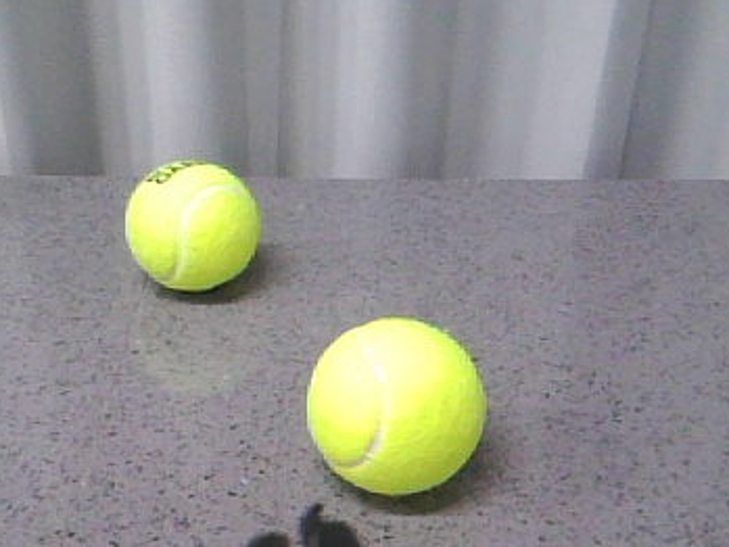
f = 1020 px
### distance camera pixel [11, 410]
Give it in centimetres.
It's roughly 43.6 centimetres from the lens.

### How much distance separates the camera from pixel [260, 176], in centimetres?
Looks like 70.8 centimetres.

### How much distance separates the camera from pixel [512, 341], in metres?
It's roughly 0.503 metres from the lens.

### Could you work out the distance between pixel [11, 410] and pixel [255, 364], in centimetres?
11.2 centimetres

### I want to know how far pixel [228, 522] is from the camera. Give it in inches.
It's roughly 14.7 inches from the lens.

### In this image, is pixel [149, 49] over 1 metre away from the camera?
No

